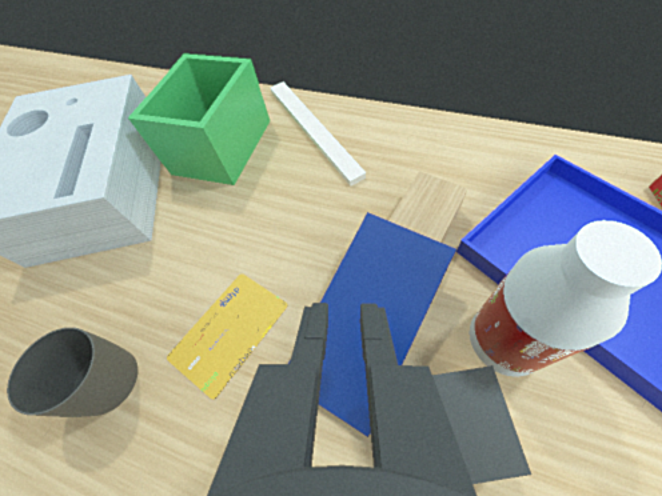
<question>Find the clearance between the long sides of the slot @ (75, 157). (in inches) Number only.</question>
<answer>0.6</answer>
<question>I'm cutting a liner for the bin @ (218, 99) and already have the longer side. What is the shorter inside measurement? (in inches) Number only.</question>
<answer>2.5</answer>
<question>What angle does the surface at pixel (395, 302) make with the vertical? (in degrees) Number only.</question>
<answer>73</answer>
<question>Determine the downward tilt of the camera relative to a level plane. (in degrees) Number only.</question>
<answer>59</answer>
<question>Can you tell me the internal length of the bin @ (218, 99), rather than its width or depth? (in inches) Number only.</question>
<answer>3.5</answer>
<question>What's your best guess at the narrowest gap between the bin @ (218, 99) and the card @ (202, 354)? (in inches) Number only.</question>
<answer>4.1</answer>
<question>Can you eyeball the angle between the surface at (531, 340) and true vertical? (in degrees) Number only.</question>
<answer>0</answer>
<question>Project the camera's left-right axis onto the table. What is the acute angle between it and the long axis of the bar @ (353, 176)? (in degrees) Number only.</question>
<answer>60</answer>
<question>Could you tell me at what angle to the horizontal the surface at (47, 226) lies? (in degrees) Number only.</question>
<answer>90</answer>
